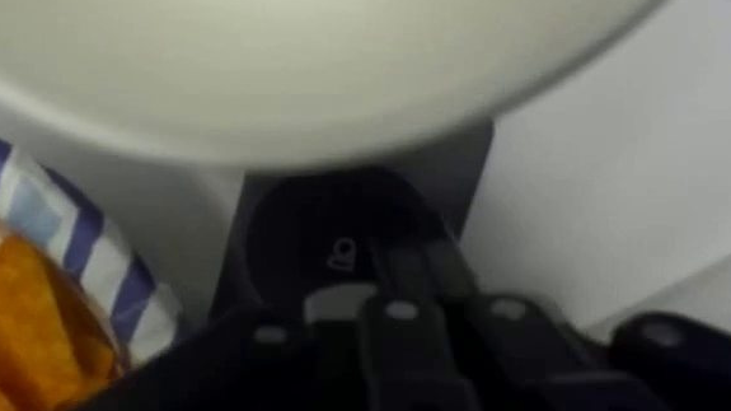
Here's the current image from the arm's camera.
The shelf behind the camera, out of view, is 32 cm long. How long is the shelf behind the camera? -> 32 cm
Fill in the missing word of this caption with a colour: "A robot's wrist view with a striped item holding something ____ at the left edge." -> Orange
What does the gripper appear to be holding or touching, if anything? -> Unclear, too dark to tell
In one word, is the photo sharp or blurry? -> Blurry
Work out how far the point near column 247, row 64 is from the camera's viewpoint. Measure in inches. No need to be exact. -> About 4 in.
